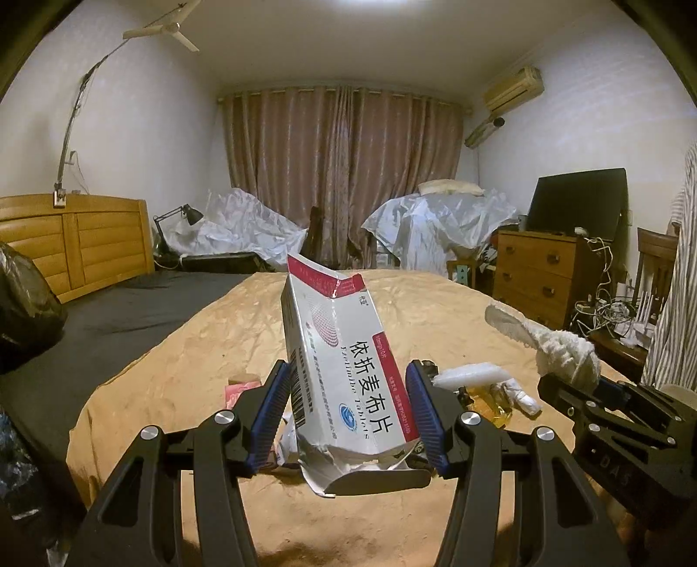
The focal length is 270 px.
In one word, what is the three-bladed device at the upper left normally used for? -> Cooling
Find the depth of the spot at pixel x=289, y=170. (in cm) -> I'd estimate 253 centimetres.
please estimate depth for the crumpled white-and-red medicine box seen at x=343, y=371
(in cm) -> Around 12 centimetres.
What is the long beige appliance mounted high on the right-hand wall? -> An air conditioner
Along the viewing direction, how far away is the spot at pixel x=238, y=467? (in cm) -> Depth: 6 centimetres.
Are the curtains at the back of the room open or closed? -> Closed
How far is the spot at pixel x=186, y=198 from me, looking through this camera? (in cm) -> I'd say 205 centimetres.
